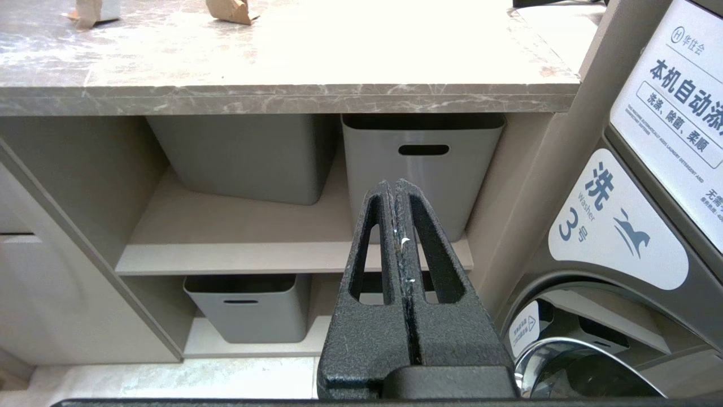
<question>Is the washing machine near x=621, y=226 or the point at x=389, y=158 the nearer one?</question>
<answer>The nearer one is the washing machine near x=621, y=226.</answer>
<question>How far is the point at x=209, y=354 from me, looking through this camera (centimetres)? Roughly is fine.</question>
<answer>Roughly 103 cm.</answer>
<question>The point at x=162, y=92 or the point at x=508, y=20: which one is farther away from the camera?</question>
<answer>The point at x=508, y=20, by depth.</answer>
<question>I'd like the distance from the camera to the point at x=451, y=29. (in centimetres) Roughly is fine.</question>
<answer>I'd estimate 51 cm.</answer>
